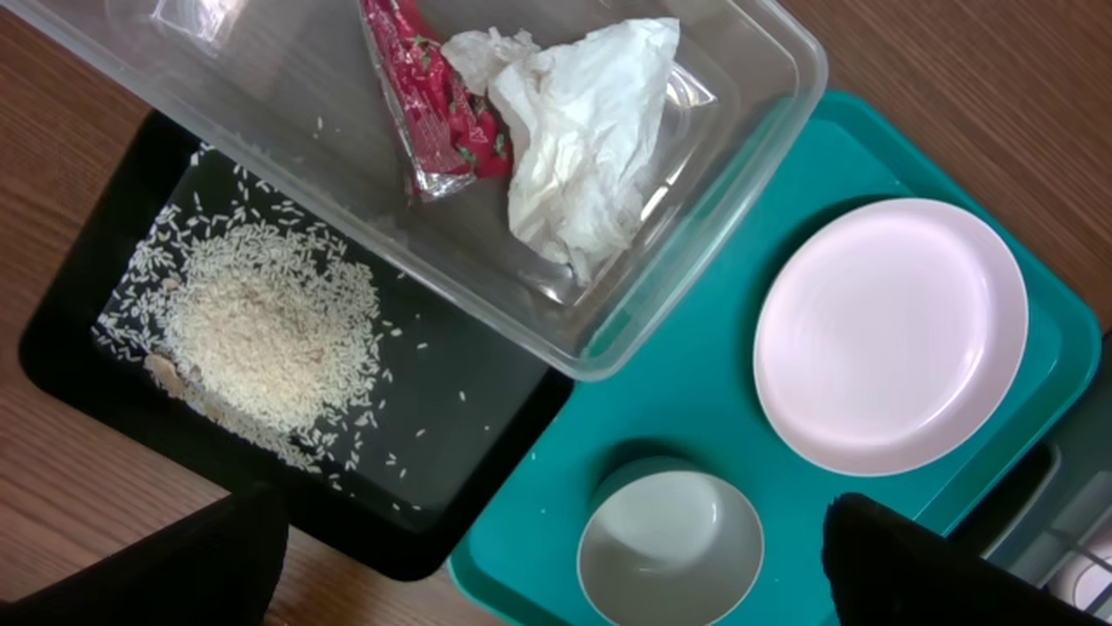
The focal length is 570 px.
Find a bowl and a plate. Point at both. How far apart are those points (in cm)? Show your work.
Bowl: at (673, 536), depth ≈ 40.7 cm
Plate: at (893, 313), depth ≈ 38.1 cm
Gap in the image plane ≈ 21.6 cm
Depth gap = 40.7 − 38.1 = 2.6 cm
Total distance = √(gap in the image plane² + depth gap²) = √(21.6² + 2.6²) = 21.8 cm
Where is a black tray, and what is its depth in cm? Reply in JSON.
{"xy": [75, 372], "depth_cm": 34.4}
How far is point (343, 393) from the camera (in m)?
0.37
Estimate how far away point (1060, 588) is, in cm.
36.4
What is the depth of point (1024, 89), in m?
0.36
